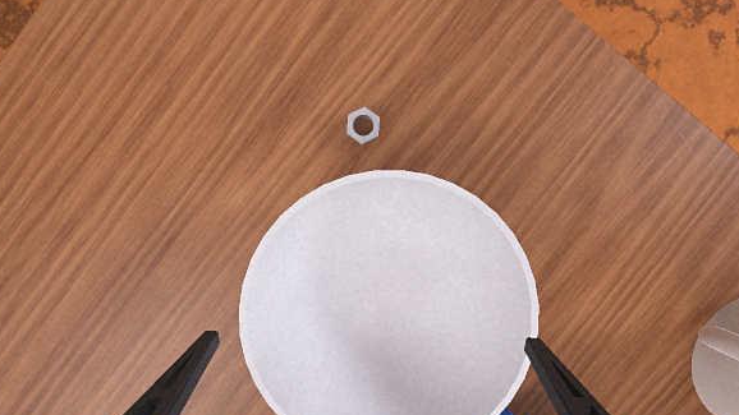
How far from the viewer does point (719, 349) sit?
16.3 centimetres

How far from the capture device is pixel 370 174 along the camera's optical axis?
0.503 ft

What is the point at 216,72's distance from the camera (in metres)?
0.198

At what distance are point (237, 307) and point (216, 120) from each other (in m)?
0.101

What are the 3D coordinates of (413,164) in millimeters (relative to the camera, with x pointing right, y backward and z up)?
(24, -201, 23)

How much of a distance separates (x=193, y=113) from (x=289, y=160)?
56mm

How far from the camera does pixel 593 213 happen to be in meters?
0.204

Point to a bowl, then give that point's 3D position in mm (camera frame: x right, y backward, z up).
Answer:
[388,312], at (10, -202, -56)

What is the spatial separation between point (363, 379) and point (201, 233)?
11.5cm

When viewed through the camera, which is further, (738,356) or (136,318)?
(136,318)

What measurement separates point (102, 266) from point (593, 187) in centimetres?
26.8

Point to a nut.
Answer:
(356, 118)

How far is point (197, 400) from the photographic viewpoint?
0.208m

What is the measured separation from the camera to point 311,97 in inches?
7.83

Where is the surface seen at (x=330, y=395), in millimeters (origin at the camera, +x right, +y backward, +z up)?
(-19, -182, -91)

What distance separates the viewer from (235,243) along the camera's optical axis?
7.99 inches

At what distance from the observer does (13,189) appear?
0.656 ft

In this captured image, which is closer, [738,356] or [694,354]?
[738,356]
